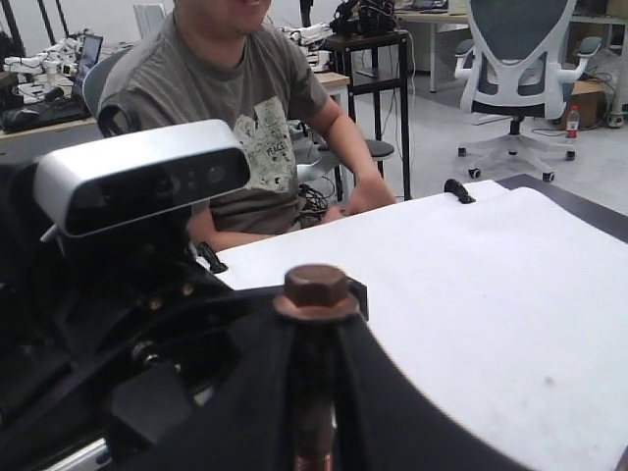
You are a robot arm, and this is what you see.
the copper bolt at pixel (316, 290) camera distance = 111 millimetres
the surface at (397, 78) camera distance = 1978 millimetres
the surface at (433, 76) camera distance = 3942 millimetres
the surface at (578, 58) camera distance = 2345 millimetres
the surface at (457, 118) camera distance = 3352 millimetres
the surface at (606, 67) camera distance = 2946 millimetres
